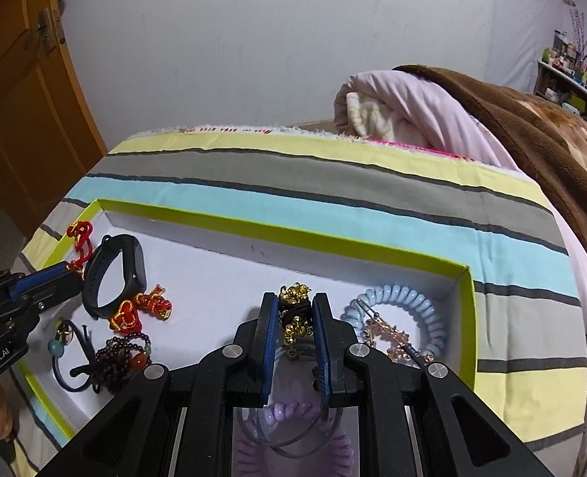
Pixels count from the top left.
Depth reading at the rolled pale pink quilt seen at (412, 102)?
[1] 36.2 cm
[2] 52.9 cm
[1] 36.2 cm
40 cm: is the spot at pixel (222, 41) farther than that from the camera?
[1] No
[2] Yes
[2] Yes
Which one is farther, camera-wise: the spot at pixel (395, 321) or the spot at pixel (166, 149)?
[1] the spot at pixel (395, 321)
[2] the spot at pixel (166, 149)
[2] the spot at pixel (166, 149)
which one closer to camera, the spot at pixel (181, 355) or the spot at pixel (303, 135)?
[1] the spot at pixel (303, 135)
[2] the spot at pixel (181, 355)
[2] the spot at pixel (181, 355)
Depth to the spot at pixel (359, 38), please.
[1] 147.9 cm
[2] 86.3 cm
[2] 86.3 cm
